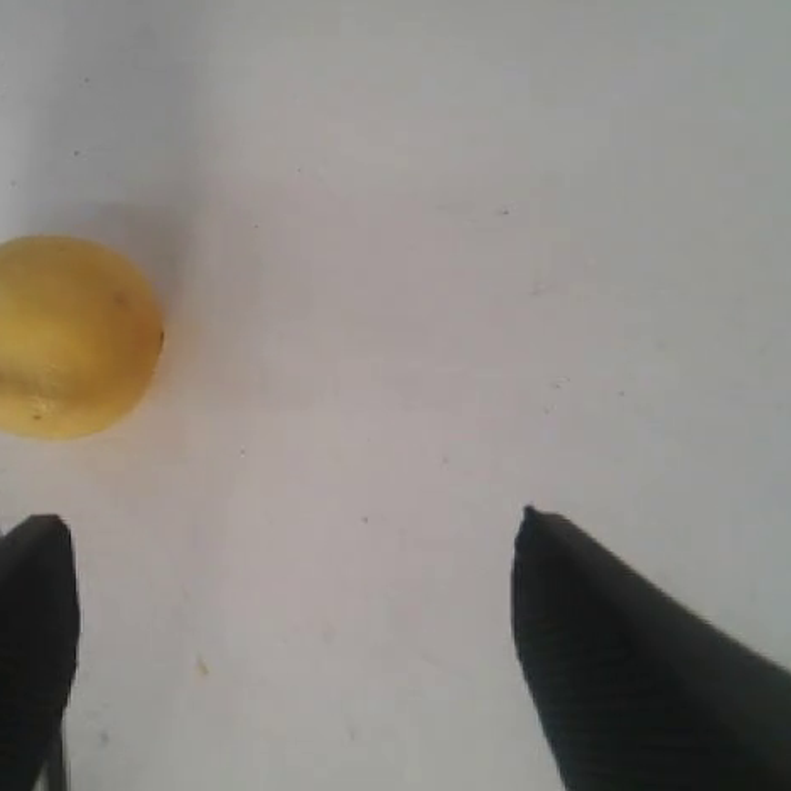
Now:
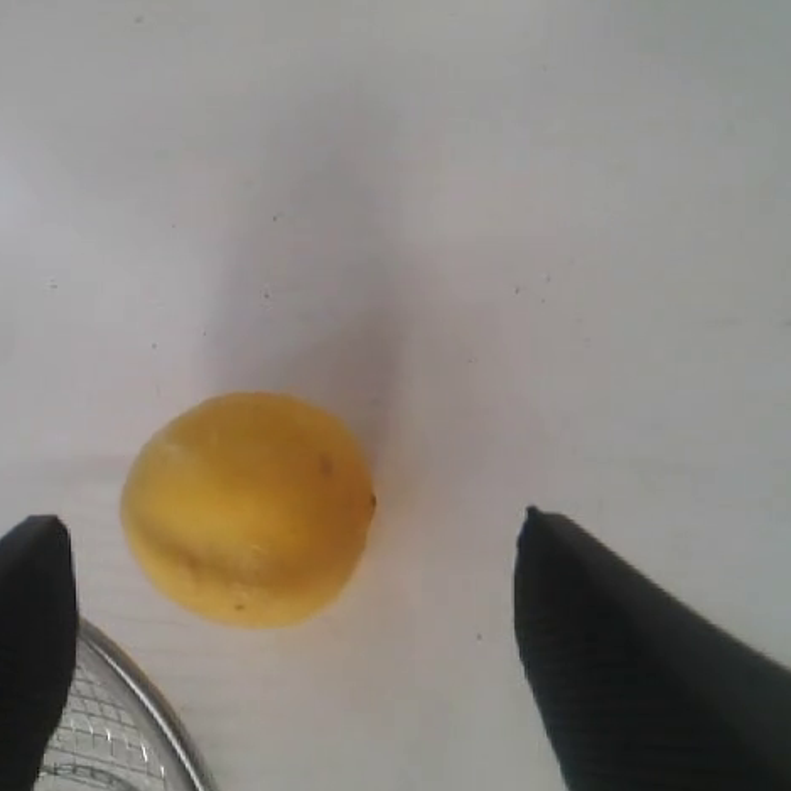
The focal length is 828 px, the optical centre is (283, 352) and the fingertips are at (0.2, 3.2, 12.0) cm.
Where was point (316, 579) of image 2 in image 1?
[108, 396]
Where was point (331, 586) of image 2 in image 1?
[122, 404]
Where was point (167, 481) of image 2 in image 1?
out of view
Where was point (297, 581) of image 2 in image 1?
[91, 396]
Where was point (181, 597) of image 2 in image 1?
out of view
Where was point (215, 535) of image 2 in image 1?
[15, 354]
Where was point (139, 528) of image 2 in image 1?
out of view
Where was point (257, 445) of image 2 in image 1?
[58, 279]
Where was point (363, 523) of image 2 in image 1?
[153, 354]
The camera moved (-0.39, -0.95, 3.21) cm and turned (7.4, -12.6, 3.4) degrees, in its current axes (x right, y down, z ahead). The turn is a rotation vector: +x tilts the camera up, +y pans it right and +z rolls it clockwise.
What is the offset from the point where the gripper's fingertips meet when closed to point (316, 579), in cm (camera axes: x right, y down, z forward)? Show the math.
Match in image 1: (108, 396)
Lens distortion: small
Corrected for the turn = (108, 396) rotated by (-7.4, 12.6, -3.4) degrees = (298, 508)
Shift in y = 508 − 579 = -71 px
Pixels from centre = 508 − 352 = 156 px
Depth = (focal length × move down − pixels from centre × move ahead) / shift = (828 × (-0.95) − 156 × 3.21) / (-71) = (-786.6 − 500.76) / (-71) = -1287.36 / (-71) = 18.1 cm
Right of the camera = (x − centre x) × depth / focal length = (316 − 283) × 18.1 / 828 = 0.7 cm
Down from the camera = (y − centre y) × depth / focal length = (579 − 352) × 18.1 / 828 = 5.0 cm
From the fingertips = (right, down, depth) − fingertips = (0.7, 5.0, 18.1) − (0.2, 3.2, 12.0) = (0.5, 1.8, 6.1) cm
Would the fingertips close on that exact spot? no
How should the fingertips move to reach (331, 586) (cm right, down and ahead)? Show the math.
Match in image 1: (122, 404)
Lens distortion: small
Corrected for the turn = (122, 404) rotated by (-7.4, 12.6, -3.4) degrees = (312, 515)
Shift in y = 515 − 586 = -71 px
Pixels from centre = 515 − 352 = 163 px
Depth = (focal length × move down − pixels from centre × move ahead) / shift = (828 × (-0.95) − 163 × 3.21) / (-71) = (-786.6 − 523.23) / (-71) = -1309.83 / (-71) = 18.4 cm
Right of the camera = (x − centre x) × depth / focal length = (331 − 283) × 18.4 / 828 = 1.1 cm
Down from the camera = (y − centre y) × depth / focal length = (586 − 352) × 18.4 / 828 = 5.2 cm
From the fingertips = (right, down, depth) − fingertips = (1.1, 5.2, 18.4) − (0.2, 3.2, 12.0) = (0.9, 2.0, 6.4) cm
Would the fingertips close on that exact spot? no
